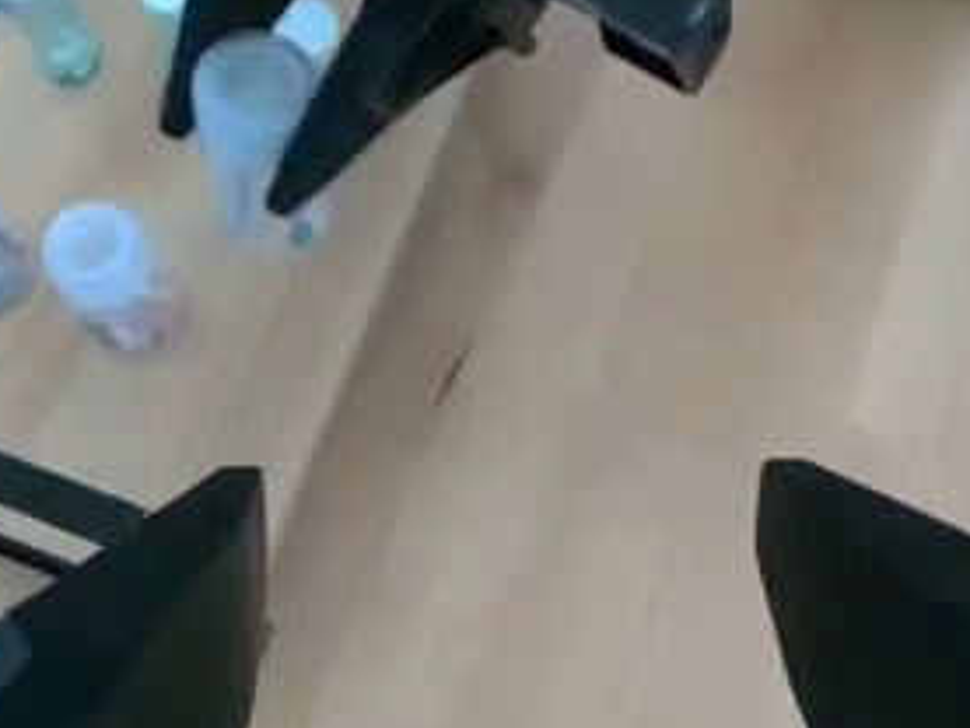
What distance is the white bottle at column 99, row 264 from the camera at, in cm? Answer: 36.7 cm
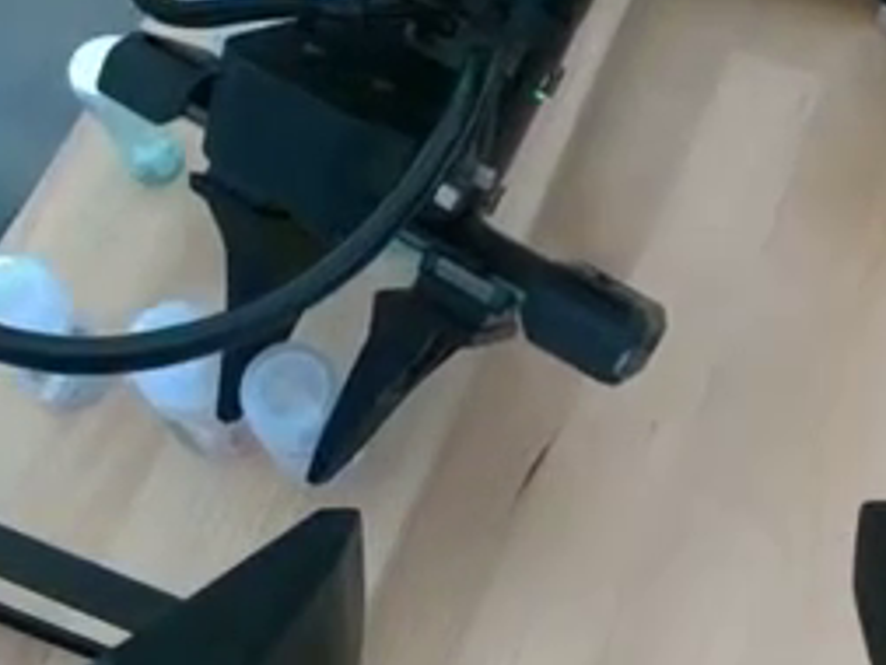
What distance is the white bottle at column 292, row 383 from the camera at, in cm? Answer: 35.5 cm
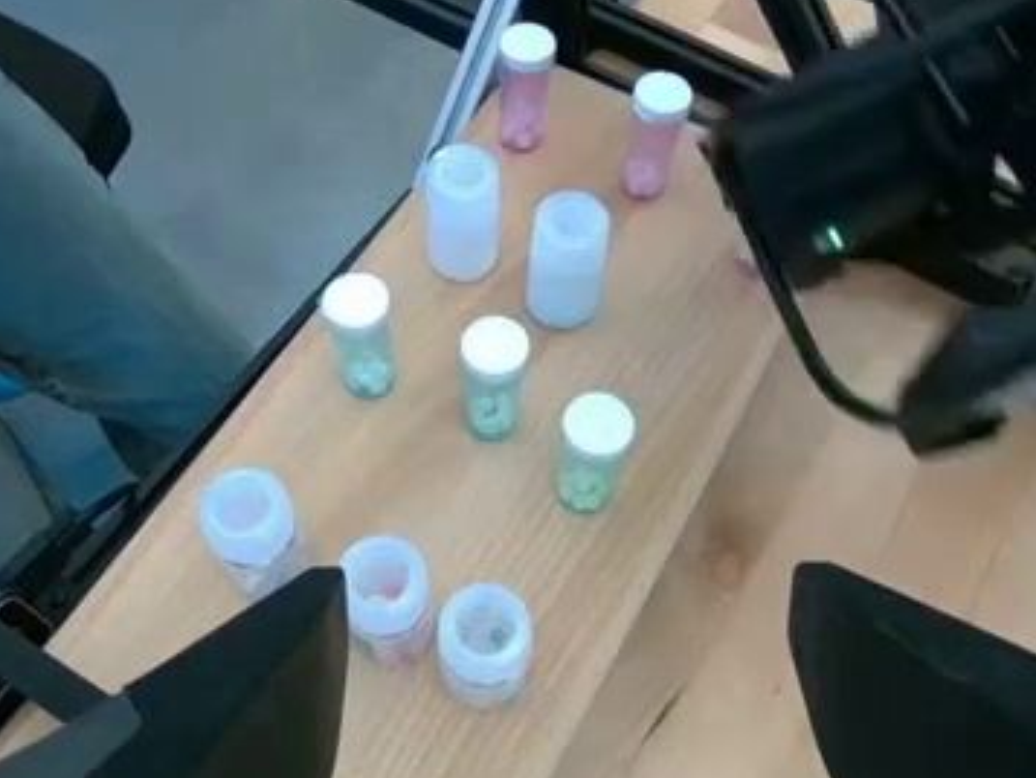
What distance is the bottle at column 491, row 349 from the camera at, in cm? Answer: 36.7 cm
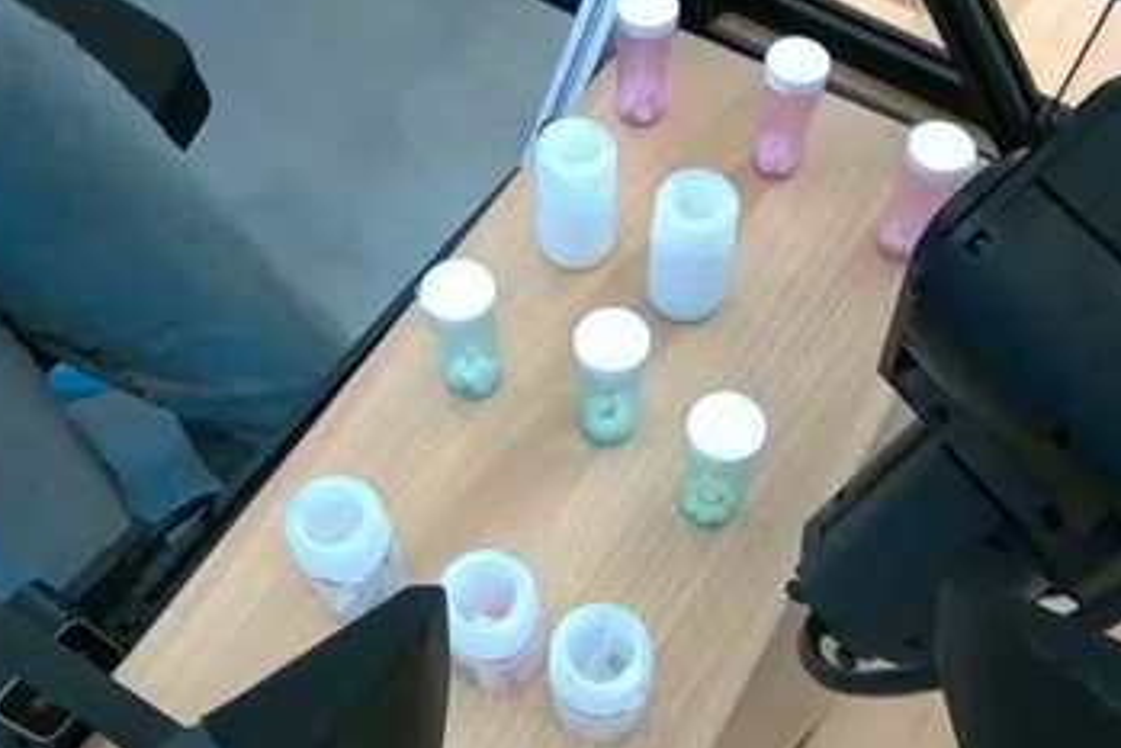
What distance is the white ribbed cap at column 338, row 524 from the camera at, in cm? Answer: 34.5 cm
